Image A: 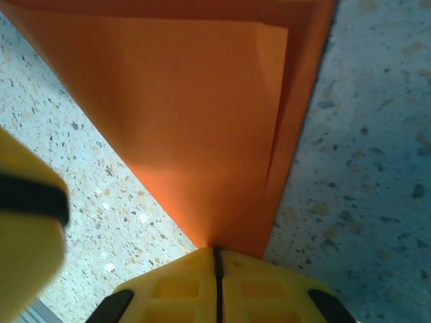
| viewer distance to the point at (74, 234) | 15 cm |
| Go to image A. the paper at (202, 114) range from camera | 7 cm |
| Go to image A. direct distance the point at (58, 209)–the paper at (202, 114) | 4 cm |
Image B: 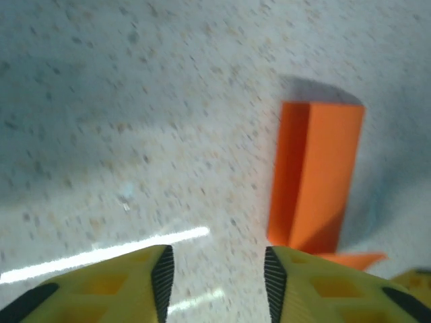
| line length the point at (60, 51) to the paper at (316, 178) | 16 cm |
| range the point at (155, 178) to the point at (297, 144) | 9 cm |
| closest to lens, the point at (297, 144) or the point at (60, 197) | the point at (60, 197) |
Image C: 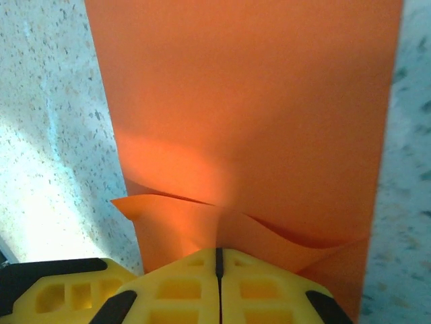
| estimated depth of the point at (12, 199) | 27 cm |
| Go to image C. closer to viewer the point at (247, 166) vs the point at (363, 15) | the point at (363, 15) |
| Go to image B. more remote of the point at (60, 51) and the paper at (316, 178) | the paper at (316, 178) |
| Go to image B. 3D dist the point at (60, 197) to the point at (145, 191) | 4 cm |
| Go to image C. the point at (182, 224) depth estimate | 10 cm |
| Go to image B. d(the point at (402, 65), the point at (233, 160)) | 20 cm |
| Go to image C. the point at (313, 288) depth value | 6 cm |
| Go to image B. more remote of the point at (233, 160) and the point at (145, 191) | the point at (233, 160) |
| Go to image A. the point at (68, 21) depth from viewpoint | 8 cm |
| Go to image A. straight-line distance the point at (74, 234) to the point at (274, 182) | 13 cm |
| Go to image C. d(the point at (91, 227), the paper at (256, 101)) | 14 cm |
